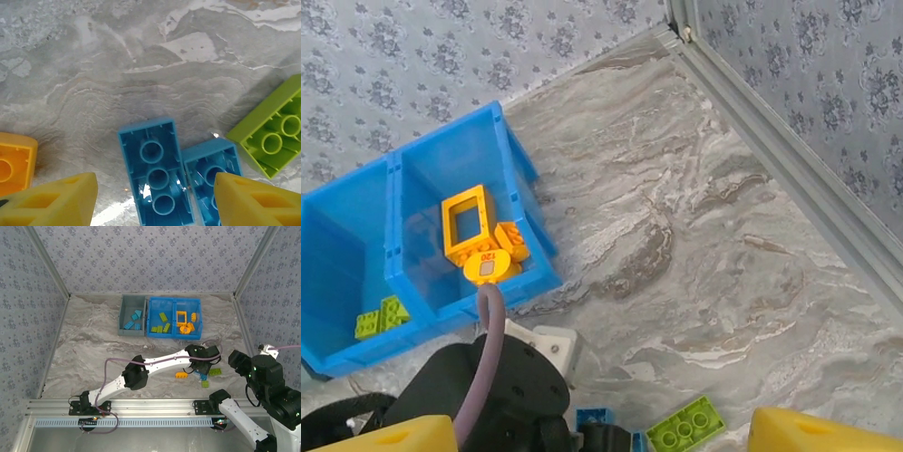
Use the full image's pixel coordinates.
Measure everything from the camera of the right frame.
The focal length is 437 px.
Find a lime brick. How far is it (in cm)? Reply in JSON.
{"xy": [685, 429], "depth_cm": 38.7}
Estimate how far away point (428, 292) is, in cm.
48.6
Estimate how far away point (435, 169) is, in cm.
58.7
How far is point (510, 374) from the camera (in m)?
0.205
